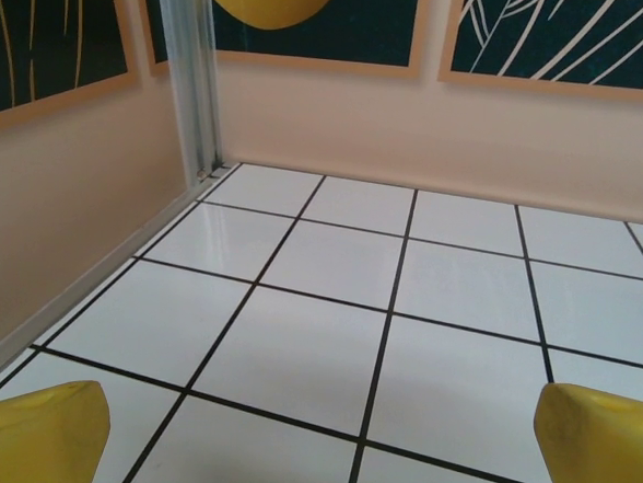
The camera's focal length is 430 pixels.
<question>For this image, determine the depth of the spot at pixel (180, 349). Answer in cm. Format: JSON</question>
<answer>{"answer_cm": 26.3}</answer>
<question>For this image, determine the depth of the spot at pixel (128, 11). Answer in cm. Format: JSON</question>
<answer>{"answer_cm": 39.5}</answer>
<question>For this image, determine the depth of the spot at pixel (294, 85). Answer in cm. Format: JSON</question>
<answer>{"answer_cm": 48.6}</answer>
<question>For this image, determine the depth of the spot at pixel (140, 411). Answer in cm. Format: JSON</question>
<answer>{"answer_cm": 22.6}</answer>
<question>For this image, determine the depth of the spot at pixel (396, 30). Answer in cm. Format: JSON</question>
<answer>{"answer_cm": 43.0}</answer>
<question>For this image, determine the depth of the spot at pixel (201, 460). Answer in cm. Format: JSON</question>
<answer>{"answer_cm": 20.5}</answer>
